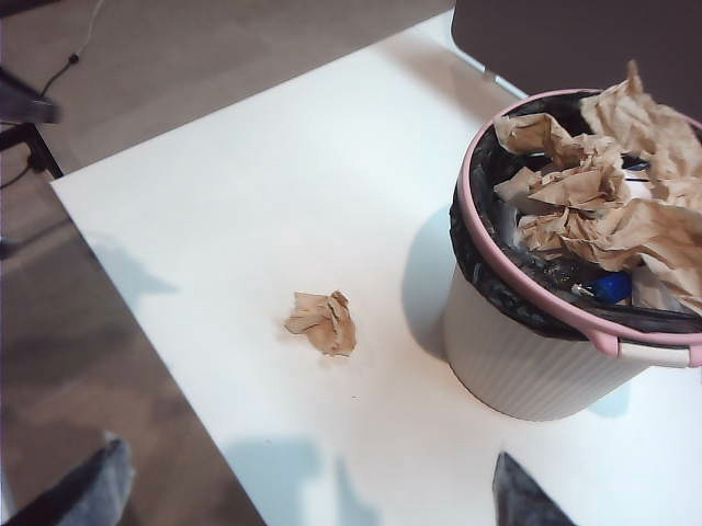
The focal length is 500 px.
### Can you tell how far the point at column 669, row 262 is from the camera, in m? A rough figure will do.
0.35 m from the camera.

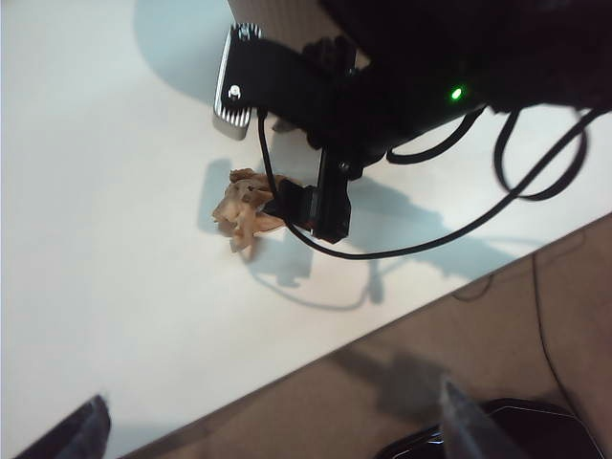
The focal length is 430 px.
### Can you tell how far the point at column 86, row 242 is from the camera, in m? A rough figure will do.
0.45 m from the camera.

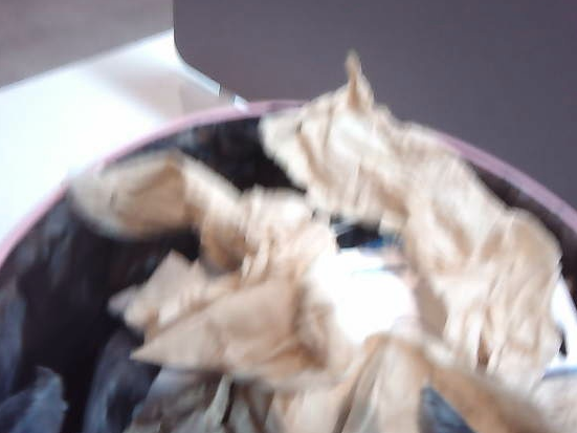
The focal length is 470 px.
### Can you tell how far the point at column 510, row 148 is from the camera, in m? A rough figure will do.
0.45 m from the camera.

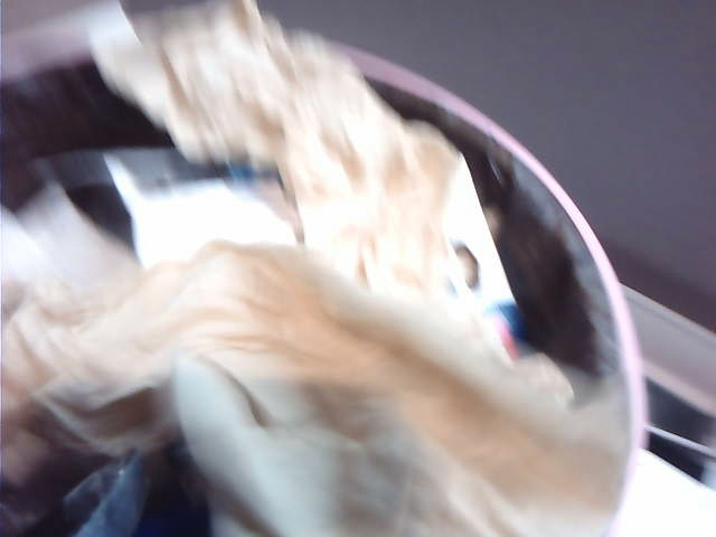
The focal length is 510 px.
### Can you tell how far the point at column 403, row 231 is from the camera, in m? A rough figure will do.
0.15 m from the camera.

